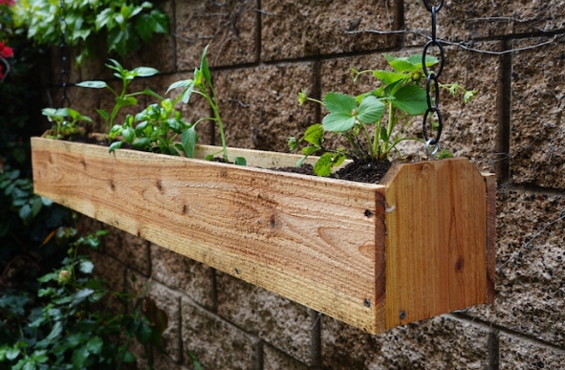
The concrete block at [538, 115] has a depth from the camera of 128.6 cm.
The photo places the green plant at [371, 115] at a depth of 109.8 cm.
The camera is separated from the hanging planter box at [299, 226] by 110.8 cm.
